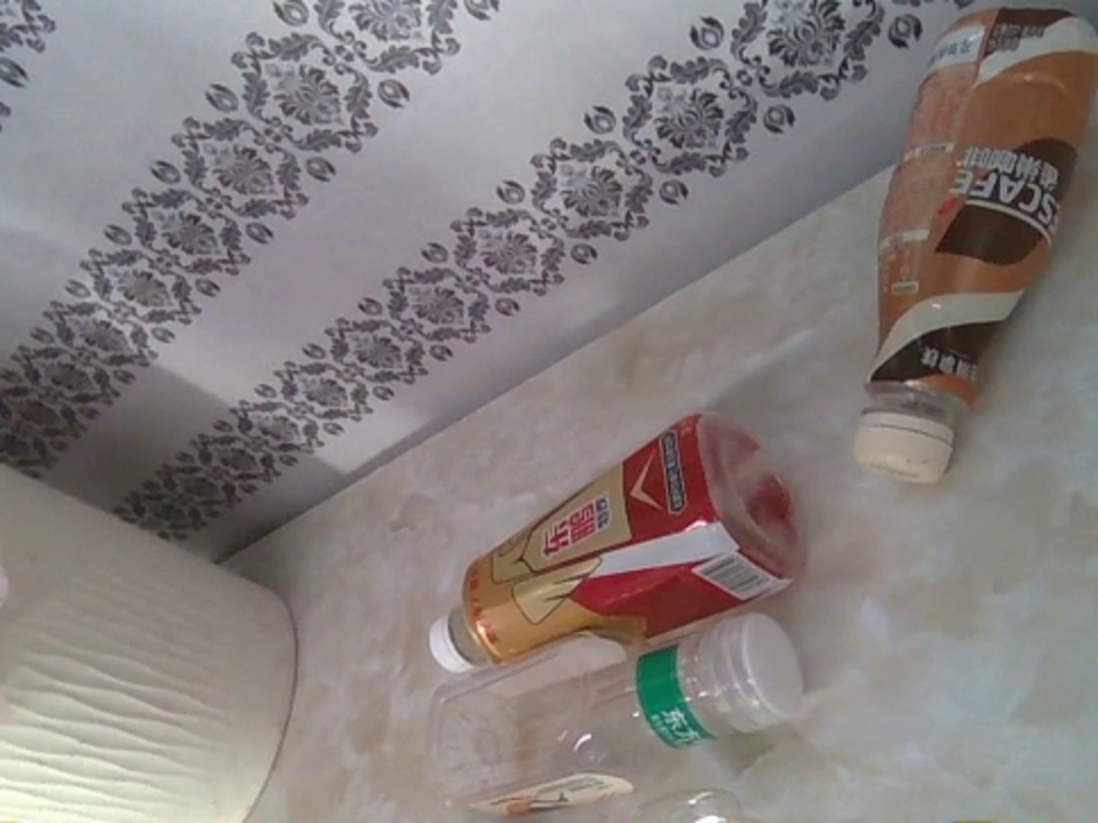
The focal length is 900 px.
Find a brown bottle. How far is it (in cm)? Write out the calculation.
Pixel: (974, 192)
Endpoints: (882, 215), (1047, 264)
Size in pixels = √((1047 - 882)² + (264 - 215)²) = 172 px
True size ≈ 5.8 cm
Depth = focal length × true size / size in pixels = 900 × 5.8 / 172 = 30.3 cm
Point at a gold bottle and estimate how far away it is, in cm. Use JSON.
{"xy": [633, 546], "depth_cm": 34.3}
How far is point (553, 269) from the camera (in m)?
0.498
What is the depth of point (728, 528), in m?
0.322
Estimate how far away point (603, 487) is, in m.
0.367
